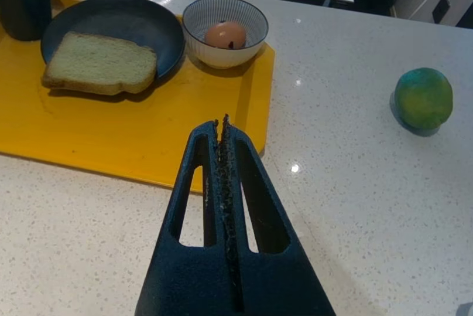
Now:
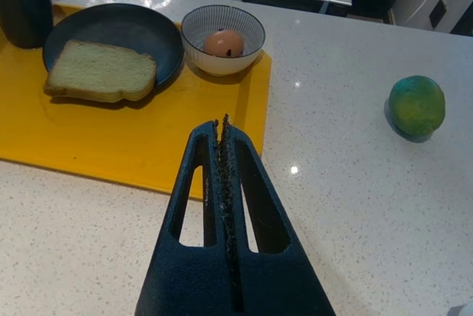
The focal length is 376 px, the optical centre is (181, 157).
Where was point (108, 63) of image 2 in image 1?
[108, 55]
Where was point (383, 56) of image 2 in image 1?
[388, 49]
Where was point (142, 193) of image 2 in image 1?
[142, 187]
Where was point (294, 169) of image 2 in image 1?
[298, 163]
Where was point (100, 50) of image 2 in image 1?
[99, 42]
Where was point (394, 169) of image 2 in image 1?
[401, 163]
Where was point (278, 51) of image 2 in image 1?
[281, 44]
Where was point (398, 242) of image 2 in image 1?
[405, 237]
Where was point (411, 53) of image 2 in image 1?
[417, 46]
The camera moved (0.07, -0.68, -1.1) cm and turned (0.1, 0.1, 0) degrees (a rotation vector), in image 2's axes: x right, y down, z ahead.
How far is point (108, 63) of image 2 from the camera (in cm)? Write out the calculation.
Same point in image 1: (108, 55)
Lens distortion: small
Without the rotation = (108, 55) rotated by (-0.1, -0.1, 0) degrees = (107, 56)
Disparity in y = 56 - 63 = -7 px, too small to triangulate
Depth ≈ 50.6 cm
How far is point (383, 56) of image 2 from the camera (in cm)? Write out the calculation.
Same point in image 1: (388, 49)
Lens distortion: small
Without the rotation = (388, 49) rotated by (-0.1, -0.1, 0) degrees = (387, 50)
Disparity in y = 50 - 56 = -6 px, too small to triangulate
Depth ≈ 58.3 cm
